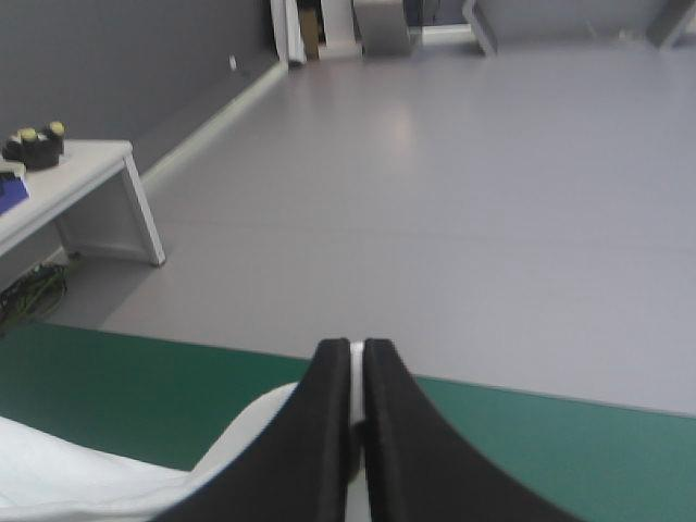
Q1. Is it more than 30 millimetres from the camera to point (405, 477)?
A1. Yes.

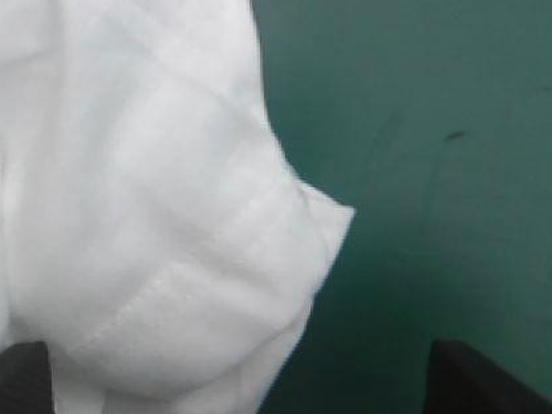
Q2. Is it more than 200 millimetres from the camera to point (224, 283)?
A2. No.

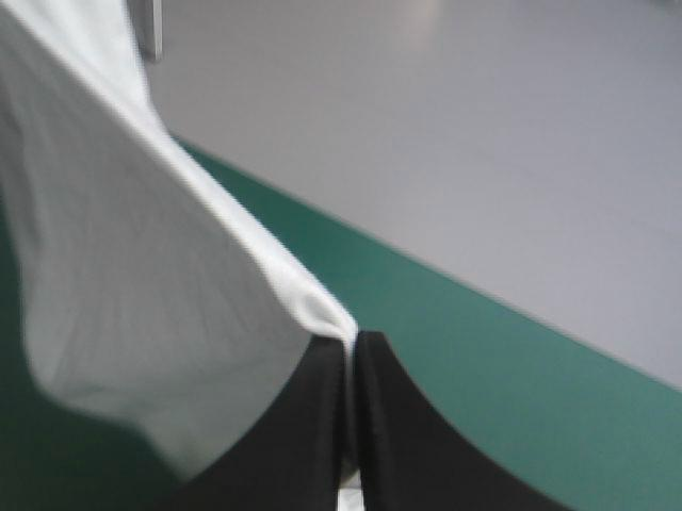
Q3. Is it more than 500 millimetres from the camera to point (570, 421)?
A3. Yes.

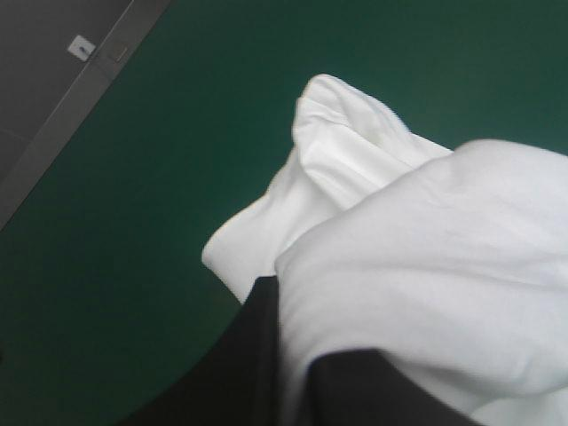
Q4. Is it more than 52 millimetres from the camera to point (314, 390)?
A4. Yes.

